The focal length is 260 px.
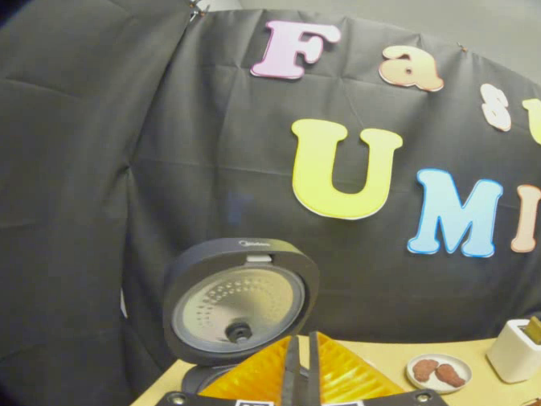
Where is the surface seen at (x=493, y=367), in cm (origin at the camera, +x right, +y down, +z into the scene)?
(69.8, 61.8, 41.1)

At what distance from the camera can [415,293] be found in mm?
724

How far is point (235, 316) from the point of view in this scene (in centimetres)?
36.4

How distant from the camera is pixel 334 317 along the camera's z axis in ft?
2.503

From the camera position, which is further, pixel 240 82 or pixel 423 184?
pixel 240 82

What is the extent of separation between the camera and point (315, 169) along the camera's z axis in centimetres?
77.6

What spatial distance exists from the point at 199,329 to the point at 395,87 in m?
0.965

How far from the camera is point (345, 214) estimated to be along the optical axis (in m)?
0.758

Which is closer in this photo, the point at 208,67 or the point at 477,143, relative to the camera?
the point at 477,143

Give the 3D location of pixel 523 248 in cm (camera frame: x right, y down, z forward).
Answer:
(102.4, 20.6, 64.5)

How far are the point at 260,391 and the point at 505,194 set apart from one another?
107.7 centimetres

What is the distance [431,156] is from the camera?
72.4 cm

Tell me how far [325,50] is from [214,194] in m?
0.716

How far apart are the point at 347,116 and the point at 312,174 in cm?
24.9

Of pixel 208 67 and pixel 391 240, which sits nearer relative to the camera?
pixel 391 240

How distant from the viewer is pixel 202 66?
2.770 feet

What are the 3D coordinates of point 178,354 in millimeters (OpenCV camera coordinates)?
(-155, 264, 318)

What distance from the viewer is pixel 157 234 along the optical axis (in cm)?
84.1

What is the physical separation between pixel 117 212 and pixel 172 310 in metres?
0.664

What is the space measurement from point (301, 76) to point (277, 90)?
0.337 feet

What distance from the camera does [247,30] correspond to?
827 mm
